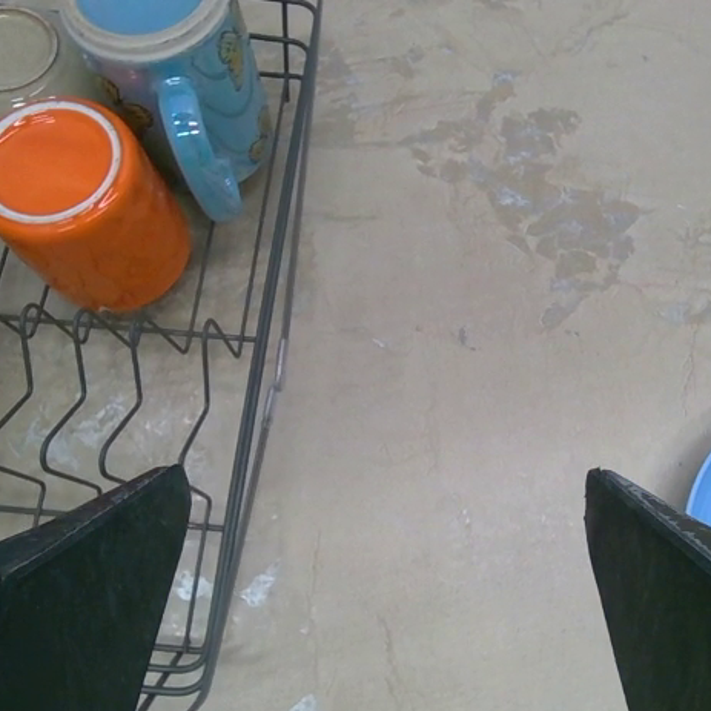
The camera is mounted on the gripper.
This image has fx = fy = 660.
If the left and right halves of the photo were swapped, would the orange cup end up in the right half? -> Yes
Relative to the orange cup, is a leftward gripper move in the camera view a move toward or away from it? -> Toward
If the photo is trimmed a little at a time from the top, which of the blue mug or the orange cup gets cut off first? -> The blue mug
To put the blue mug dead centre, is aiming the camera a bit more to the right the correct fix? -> No
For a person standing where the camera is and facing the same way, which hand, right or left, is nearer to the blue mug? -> Left
